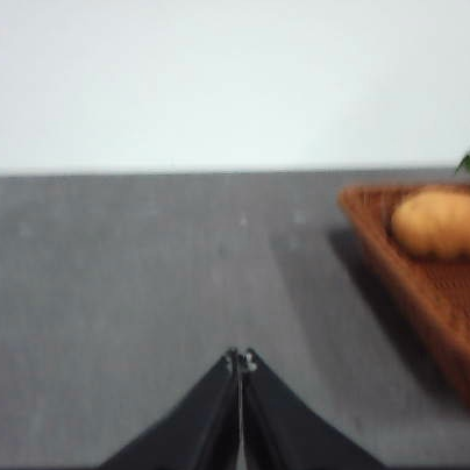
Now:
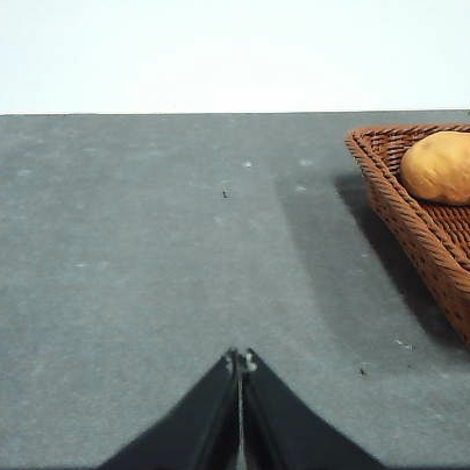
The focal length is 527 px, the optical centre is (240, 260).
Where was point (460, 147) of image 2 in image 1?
[446, 206]
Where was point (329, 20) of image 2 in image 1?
[319, 88]
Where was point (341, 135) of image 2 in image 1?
[333, 192]
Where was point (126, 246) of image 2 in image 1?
[124, 301]
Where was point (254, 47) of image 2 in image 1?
[248, 113]
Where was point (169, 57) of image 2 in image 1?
[168, 122]
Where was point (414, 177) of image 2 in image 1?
[404, 234]
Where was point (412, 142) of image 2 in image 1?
[401, 200]
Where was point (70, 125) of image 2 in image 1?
[71, 185]
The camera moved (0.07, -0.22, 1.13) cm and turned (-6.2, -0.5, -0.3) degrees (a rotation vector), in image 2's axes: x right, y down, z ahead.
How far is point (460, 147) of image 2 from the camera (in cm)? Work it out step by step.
In image 1: (446, 206)
Lens distortion: small
Without the rotation = (446, 206) rotated by (6.2, 0.5, 0.3) degrees = (455, 148)
Shift in x = 455 - 460 = -5 px, too small to triangulate
Depth by eye ≈ 43.8 cm
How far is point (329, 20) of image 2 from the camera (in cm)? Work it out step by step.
In image 1: (319, 88)
Lens distortion: small
Without the rotation = (319, 88) rotated by (6.2, 0.5, 0.3) degrees = (328, 22)
Shift in y = 22 - 20 = 2 px, too small to triangulate
Depth by eye ≈ 69.6 cm
